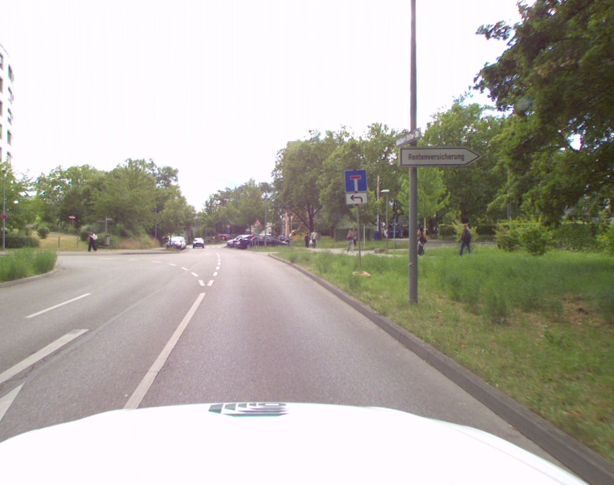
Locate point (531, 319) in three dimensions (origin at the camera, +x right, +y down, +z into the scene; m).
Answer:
(3.32, 1.14, 7.85)

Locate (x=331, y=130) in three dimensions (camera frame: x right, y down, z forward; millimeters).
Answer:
(3124, -16559, 71564)

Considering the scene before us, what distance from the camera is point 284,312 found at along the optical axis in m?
8.65

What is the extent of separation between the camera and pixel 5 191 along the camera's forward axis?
32.8 metres

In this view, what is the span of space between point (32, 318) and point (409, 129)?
54.5 metres

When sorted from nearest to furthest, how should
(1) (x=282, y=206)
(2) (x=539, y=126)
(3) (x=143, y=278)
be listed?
(2) (x=539, y=126), (3) (x=143, y=278), (1) (x=282, y=206)

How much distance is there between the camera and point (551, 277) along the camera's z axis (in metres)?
10.5

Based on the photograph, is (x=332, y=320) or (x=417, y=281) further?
(x=417, y=281)

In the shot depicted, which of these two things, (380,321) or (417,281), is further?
(417,281)

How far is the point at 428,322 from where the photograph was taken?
285 inches

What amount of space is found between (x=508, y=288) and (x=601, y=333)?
266 centimetres

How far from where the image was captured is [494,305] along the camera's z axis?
775 centimetres

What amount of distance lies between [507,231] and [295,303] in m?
21.2

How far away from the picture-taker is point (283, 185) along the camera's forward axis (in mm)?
72957

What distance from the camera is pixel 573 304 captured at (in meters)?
9.15

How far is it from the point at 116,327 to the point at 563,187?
8231 millimetres

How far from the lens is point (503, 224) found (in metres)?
27.8

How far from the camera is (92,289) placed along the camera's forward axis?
11.7m

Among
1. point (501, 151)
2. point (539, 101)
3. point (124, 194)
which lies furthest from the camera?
point (124, 194)

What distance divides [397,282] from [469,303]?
270cm

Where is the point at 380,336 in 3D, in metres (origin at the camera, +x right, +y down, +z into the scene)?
(0.97, 1.30, 6.94)

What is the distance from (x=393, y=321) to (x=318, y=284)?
582 cm
